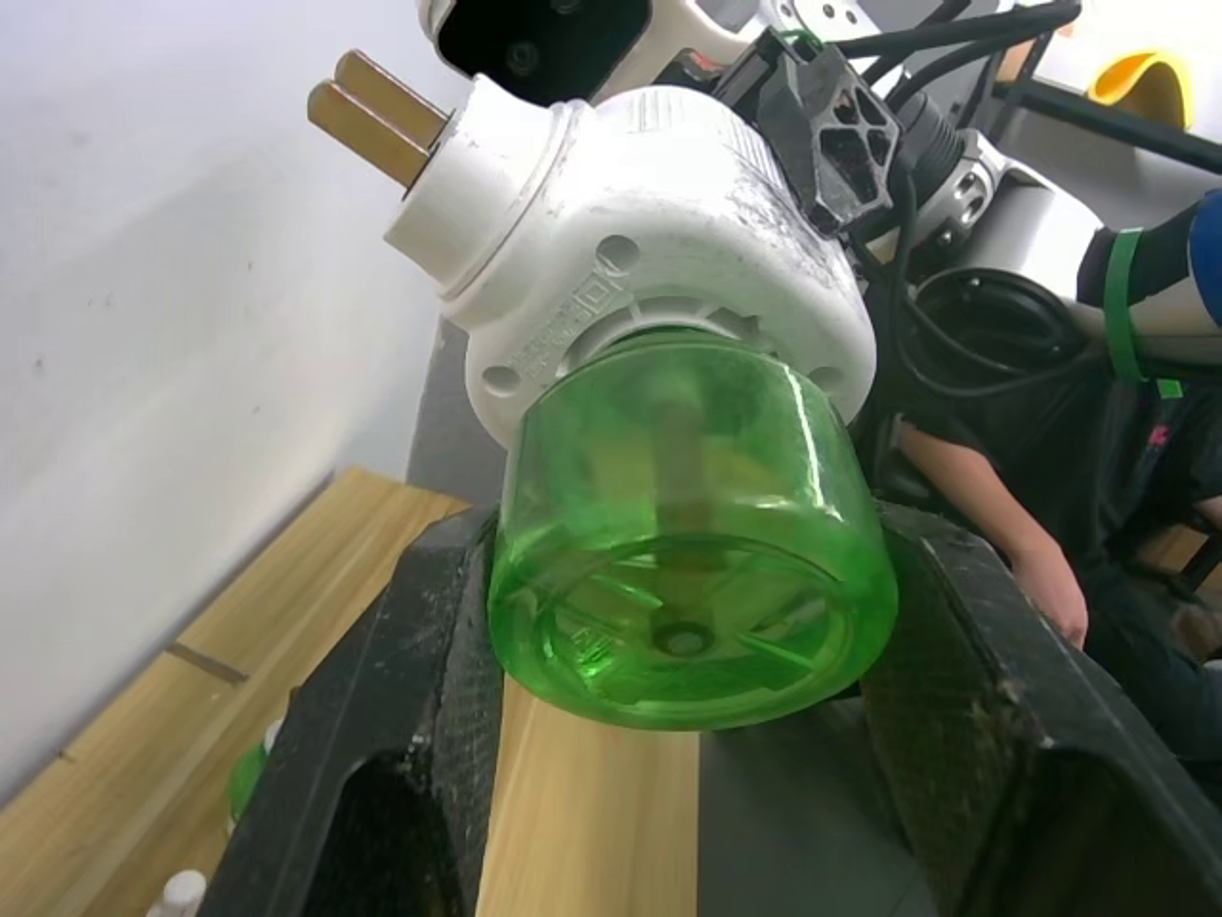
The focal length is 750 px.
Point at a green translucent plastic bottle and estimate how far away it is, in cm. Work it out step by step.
Pixel: (694, 577)
Edge pixels: (501, 531), (879, 531)
Span in pixels = 879 − 501 = 378 px
Physical span ≈ 3.8 cm
Depth = focal length × physical span ÷ span in pixels = 750 × 3.8 ÷ 378 = 7.5 cm
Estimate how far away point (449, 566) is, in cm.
7.6
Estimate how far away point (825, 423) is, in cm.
8.4
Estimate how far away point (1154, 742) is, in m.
0.059
